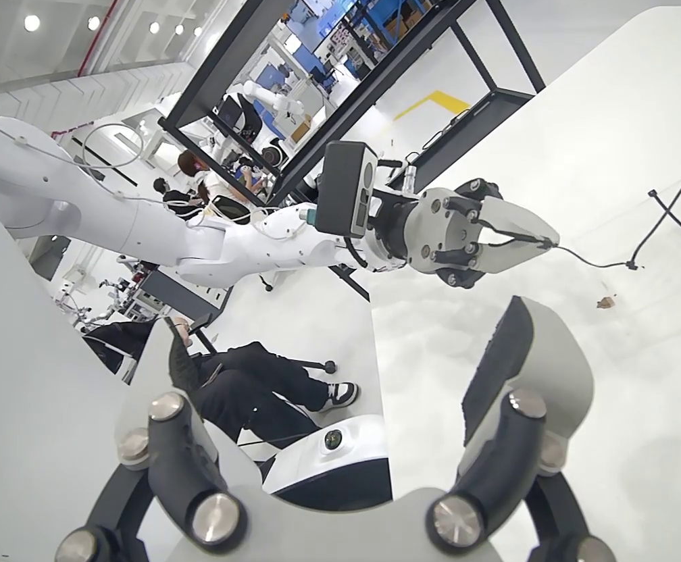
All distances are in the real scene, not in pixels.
- Determine the distance from the point at (407, 269) to the point at (38, 73).
- approx. 5.29 m
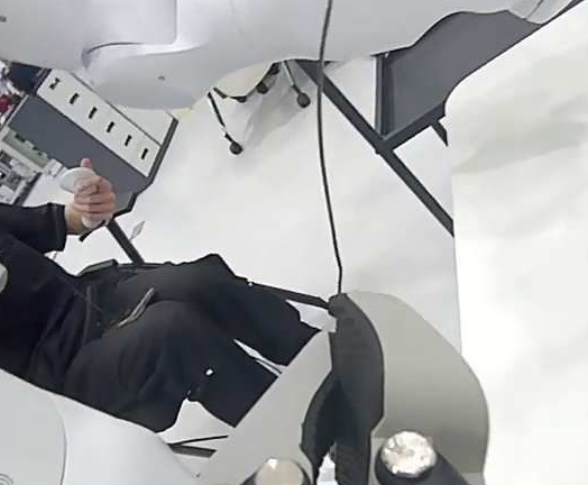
- Determine the distance from the point at (396, 357) to the point at (116, 121).
- approx. 3.30 m
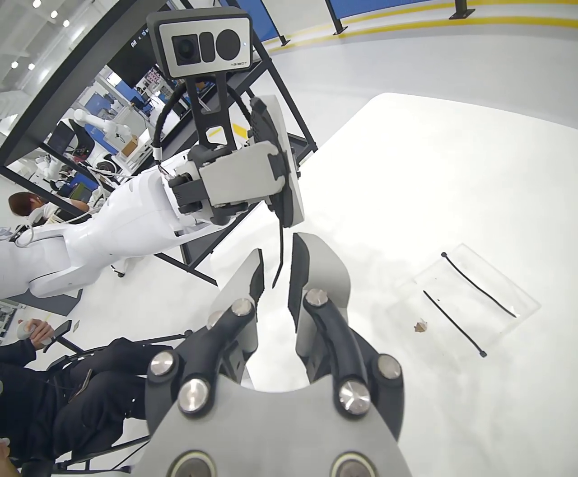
- Determine the distance from the small brown scrap located at (419, 325) to the point at (343, 116).
- approx. 1.83 m
